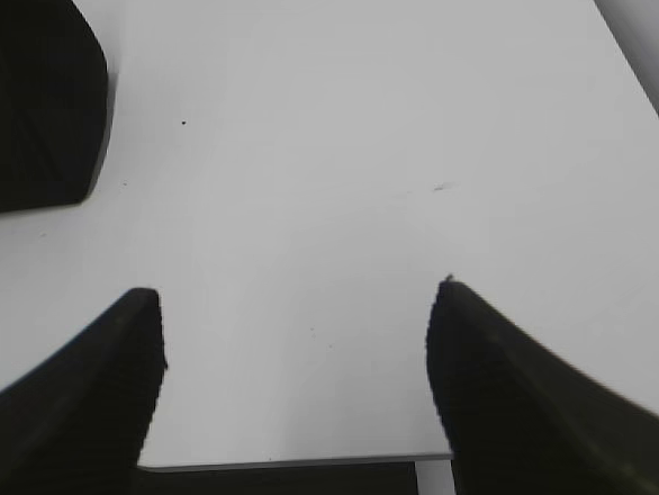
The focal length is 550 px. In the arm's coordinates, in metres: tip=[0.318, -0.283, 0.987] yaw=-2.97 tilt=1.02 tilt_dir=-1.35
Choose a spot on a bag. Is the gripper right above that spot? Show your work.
Bag: at (12, 88)
Going straight down, the gripper lands at: (327, 488)
Offset right in the image ≈ -0.184 m
Offset up in the image ≈ 0.219 m
Image right, in the arm's axes = (cos(yaw), sin(yaw)) = (cos(-2.97), sin(-2.97)) = (-0.985, -0.171)
Image up, in the arm's axes = (-sin(yaw), cos(yaw)) = (0.171, -0.985)
Move = offset right * image right + offset up * image up = -0.184 * (-0.985, -0.171) + 0.219 * (0.171, -0.985) = (0.219, -0.184) m
New position = tip + move = (0.318, -0.283) + (0.219, -0.184) = (0.537, -0.467) m
Length of the move = sqrt(0.219^2 + (-0.184)^2) = 0.286 m
Lined up (within 0.02 m)? 0.286 >= 0.02, so no
